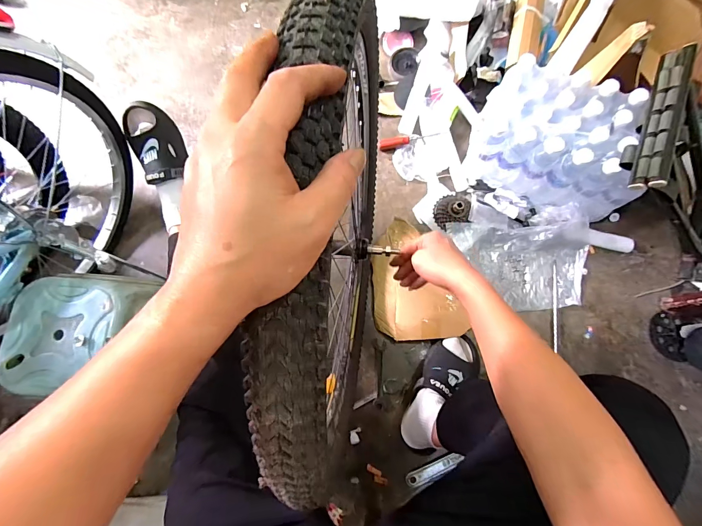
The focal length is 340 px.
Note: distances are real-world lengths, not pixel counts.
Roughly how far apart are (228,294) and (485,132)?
87.3 centimetres

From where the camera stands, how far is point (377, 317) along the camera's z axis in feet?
2.735

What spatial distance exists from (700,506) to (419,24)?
1394 millimetres

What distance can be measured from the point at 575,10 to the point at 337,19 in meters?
0.998

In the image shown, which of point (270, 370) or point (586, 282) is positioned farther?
point (586, 282)

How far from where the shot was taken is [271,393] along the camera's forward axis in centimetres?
22.4

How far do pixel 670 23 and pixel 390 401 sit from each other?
1211 mm

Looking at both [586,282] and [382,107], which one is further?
[382,107]

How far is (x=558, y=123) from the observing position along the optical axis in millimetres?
736

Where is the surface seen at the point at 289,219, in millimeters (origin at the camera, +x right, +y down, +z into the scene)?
(-31, -22, 171)

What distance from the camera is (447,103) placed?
935 millimetres

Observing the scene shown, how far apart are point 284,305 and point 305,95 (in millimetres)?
121

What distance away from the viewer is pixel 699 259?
0.837m

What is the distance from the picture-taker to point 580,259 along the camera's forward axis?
0.844 meters

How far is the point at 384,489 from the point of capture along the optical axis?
75.2 cm

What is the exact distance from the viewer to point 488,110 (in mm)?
836

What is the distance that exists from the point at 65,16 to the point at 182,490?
56.11 inches

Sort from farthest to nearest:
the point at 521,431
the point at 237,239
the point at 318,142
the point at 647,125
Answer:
the point at 647,125
the point at 521,431
the point at 318,142
the point at 237,239

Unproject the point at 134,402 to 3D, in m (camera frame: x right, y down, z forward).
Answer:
(-0.104, 0.067, 0.165)

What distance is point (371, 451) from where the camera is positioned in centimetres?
77.3

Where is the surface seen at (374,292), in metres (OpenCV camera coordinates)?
(0.059, 0.073, 0.847)

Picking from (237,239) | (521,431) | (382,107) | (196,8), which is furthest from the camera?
(196,8)

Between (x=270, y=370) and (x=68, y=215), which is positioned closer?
(x=270, y=370)
